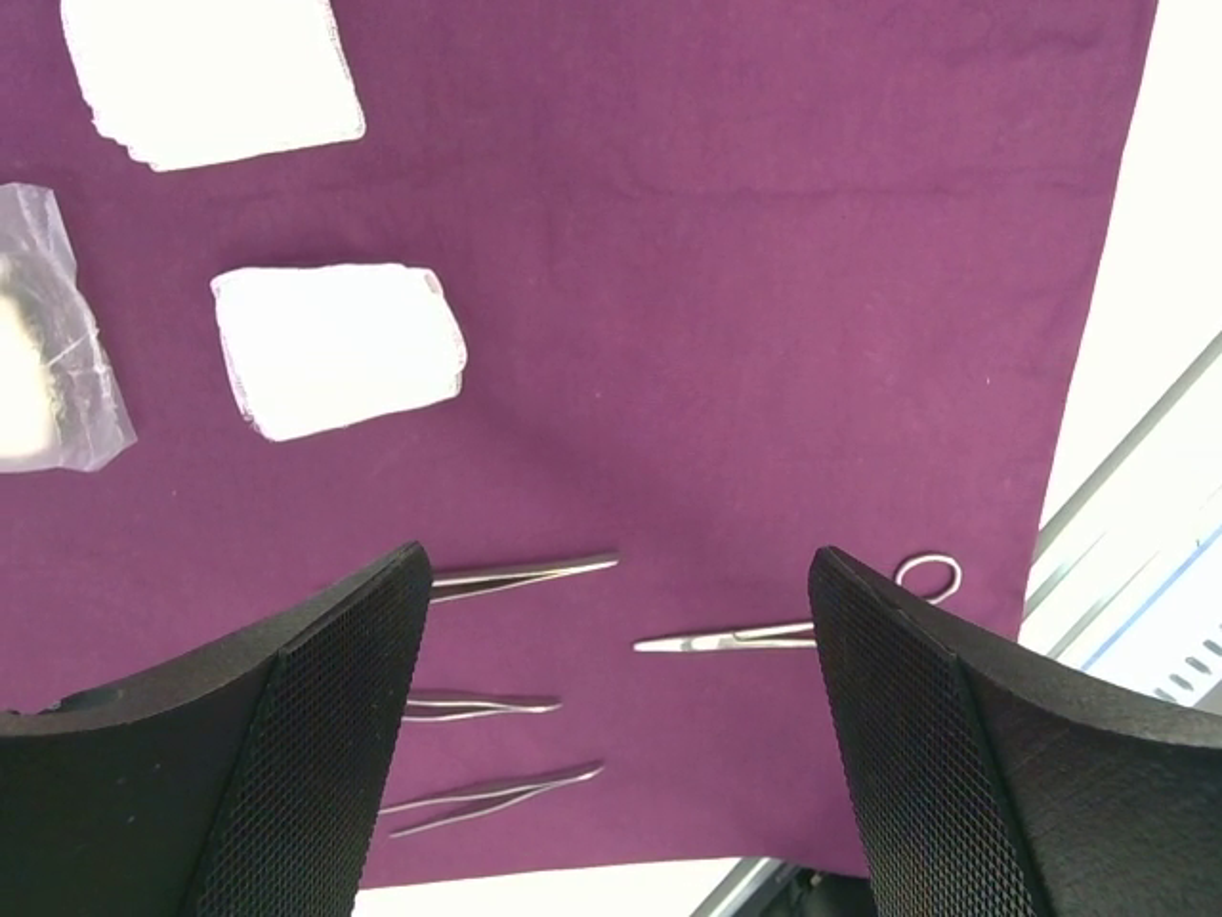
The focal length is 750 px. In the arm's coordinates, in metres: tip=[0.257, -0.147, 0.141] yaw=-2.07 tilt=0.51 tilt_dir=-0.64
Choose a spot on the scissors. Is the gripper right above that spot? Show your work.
Scissors: pixel (795, 635)
Where the gripper would land: (593, 395)
Offset right in the picture ≈ 0.085 m
Offset up in the picture ≈ -0.108 m
Picture right, in the arm's axes = (cos(yaw), sin(yaw)) = (cos(-2.07), sin(-2.07)) = (-0.479, -0.878)
Picture up, in the arm's axes = (-sin(yaw), cos(yaw)) = (0.878, -0.479)
Move = offset right * picture right + offset up * picture up = 0.085 * (-0.479, -0.878) + (-0.108) * (0.878, -0.479) = (-0.136, -0.023) m
New position = tip + move = (0.257, -0.147) + (-0.136, -0.023) = (0.121, -0.170) m
Distance to move = sqrt((-0.136)^2 + (-0.023)^2) = 0.138 m
Lined up (within 0.02 m)? 0.138 >= 0.02, so no
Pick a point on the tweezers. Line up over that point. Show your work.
Tweezers: pixel (493, 797)
Where the gripper would land: (593, 395)
Offset right in the picture ≈ -0.046 m
Offset up in the picture ≈ -0.187 m
Picture right, in the arm's axes = (cos(yaw), sin(yaw)) = (cos(-2.07), sin(-2.07)) = (-0.479, -0.878)
Picture up, in the arm's axes = (-sin(yaw), cos(yaw)) = (0.878, -0.479)
Move = offset right * picture right + offset up * picture up = -0.046 * (-0.479, -0.878) + (-0.187) * (0.878, -0.479) = (-0.142, 0.130) m
New position = tip + move = (0.257, -0.147) + (-0.142, 0.130) = (0.115, -0.017) m
Distance to move = sqrt((-0.142)^2 + 0.130^2) = 0.193 m
Lined up already (within 0.02 m)? 0.193 >= 0.02, so no
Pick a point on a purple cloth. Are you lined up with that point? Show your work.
Purple cloth: pixel (760, 253)
Where the gripper would land: (593, 395)
Offset right in the picture ≈ 0.058 m
Offset up in the picture ≈ 0.050 m
Picture right, in the arm's axes = (cos(yaw), sin(yaw)) = (cos(-2.07), sin(-2.07)) = (-0.479, -0.878)
Picture up, in the arm's axes = (-sin(yaw), cos(yaw)) = (0.878, -0.479)
Move = offset right * picture right + offset up * picture up = 0.058 * (-0.479, -0.878) + 0.050 * (0.878, -0.479) = (0.016, -0.075) m
New position = tip + move = (0.257, -0.147) + (0.016, -0.075) = (0.273, -0.222) m
Distance to move = sqrt(0.016^2 + (-0.075)^2) = 0.077 m
Lined up (within 0.02 m)? 0.077 >= 0.02, so no
